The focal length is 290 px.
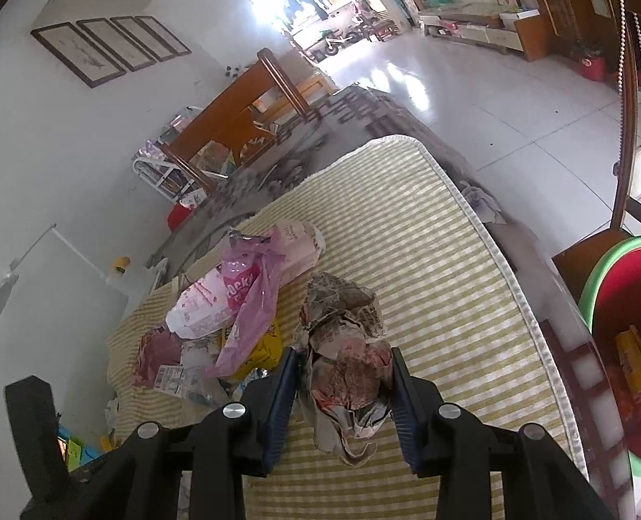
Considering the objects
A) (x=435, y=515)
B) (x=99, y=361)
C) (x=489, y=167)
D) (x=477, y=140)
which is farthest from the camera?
(x=477, y=140)

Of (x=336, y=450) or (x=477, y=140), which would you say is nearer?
(x=336, y=450)

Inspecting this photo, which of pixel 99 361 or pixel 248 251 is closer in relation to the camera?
pixel 248 251

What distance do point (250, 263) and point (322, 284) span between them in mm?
157

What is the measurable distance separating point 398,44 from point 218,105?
384.3cm

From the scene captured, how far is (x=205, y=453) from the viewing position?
5.5 centimetres

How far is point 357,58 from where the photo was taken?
3654mm

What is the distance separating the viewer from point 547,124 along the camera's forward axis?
42.52 inches

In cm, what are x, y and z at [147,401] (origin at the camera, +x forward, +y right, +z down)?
(40.8, -31.5, 24.2)

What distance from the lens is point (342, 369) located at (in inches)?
3.74

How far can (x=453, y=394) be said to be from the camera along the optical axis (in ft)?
0.528

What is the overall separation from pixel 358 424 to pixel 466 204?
216 millimetres

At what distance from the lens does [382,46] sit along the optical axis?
3.502 m

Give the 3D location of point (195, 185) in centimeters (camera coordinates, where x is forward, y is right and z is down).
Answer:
(117.0, -54.7, -33.2)

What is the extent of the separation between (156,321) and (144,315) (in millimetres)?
40

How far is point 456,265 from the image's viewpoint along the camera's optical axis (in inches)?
8.37

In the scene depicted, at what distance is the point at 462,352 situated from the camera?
0.569 ft

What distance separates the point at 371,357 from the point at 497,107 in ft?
6.352

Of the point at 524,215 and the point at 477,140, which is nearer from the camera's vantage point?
the point at 524,215

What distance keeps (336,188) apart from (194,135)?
579mm

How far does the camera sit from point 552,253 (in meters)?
0.803

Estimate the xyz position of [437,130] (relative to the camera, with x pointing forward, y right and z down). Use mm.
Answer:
(1584, 705, -824)

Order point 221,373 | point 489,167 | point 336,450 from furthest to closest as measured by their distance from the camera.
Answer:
point 489,167 > point 221,373 > point 336,450
